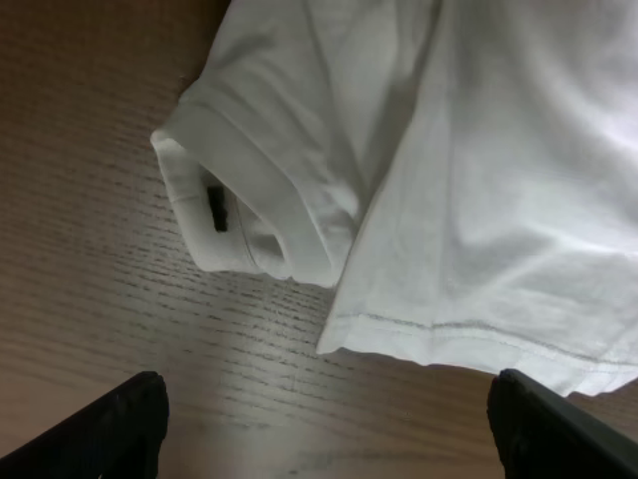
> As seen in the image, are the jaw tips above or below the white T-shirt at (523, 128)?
Below.
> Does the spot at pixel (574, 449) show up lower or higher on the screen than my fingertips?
Lower.
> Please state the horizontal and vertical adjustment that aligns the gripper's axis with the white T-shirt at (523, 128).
Right: 7.1 cm, up: 3.9 cm.
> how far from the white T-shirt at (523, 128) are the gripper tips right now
Roughly 12.1 cm.
